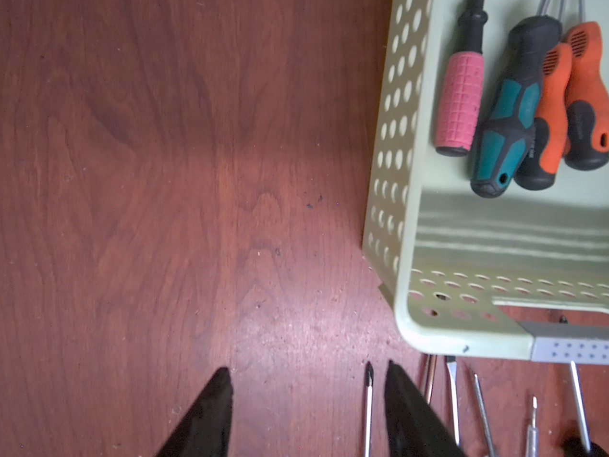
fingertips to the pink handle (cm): 16.2
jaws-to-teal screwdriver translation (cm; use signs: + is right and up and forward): (11.1, 2.7, 11.5)
